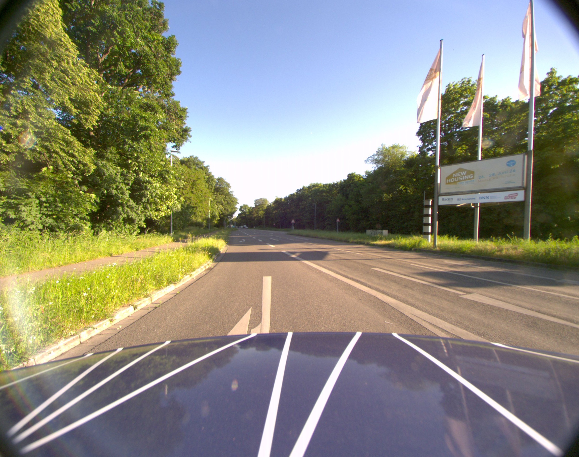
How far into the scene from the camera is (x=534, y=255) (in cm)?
720

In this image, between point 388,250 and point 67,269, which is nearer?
point 67,269

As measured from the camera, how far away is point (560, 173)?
62.9 feet

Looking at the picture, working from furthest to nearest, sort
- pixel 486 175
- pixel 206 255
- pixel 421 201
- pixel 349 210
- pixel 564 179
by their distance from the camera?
pixel 349 210 > pixel 421 201 > pixel 564 179 > pixel 486 175 > pixel 206 255

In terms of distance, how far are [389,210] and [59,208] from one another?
125 feet

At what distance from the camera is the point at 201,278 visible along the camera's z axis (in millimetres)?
6924

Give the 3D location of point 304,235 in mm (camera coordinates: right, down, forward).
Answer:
(2075, 631, 29977)

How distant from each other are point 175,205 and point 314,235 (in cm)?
1597

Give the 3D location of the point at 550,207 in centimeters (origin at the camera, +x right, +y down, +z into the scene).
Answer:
(2491, -226, 1949)

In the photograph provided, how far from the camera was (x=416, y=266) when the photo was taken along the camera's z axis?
26.4 ft

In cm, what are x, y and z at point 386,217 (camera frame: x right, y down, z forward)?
(1687, -234, 3587)

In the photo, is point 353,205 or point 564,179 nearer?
point 564,179

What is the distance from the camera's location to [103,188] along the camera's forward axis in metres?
11.7

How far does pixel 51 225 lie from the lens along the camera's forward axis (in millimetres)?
9253

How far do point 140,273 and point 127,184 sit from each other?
11.5 m

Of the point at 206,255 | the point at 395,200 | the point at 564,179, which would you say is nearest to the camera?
the point at 206,255

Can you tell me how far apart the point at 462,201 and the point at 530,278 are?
5.37m

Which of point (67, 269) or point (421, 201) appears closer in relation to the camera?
point (67, 269)

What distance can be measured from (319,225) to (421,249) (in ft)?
163

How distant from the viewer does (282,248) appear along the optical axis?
1534 centimetres

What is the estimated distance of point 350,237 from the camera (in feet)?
61.8

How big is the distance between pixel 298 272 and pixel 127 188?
525 inches

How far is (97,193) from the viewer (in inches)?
473
